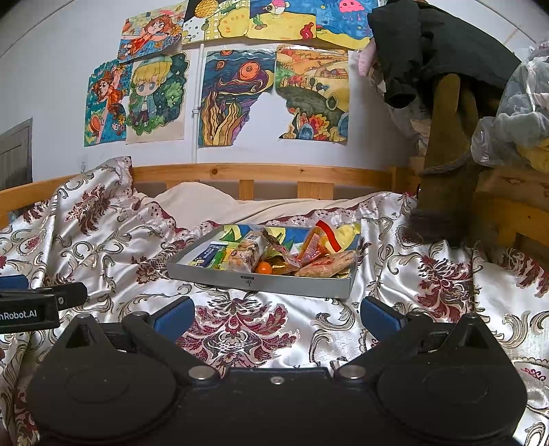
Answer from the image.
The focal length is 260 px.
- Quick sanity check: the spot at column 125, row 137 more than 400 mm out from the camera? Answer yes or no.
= yes
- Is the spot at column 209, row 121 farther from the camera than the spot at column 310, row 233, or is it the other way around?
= spot at column 209, row 121
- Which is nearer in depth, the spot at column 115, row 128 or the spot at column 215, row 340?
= spot at column 215, row 340
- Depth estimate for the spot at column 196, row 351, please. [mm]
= 284
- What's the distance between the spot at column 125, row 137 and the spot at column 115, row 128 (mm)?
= 71
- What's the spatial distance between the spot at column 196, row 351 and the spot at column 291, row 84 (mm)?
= 832
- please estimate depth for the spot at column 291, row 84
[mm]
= 767
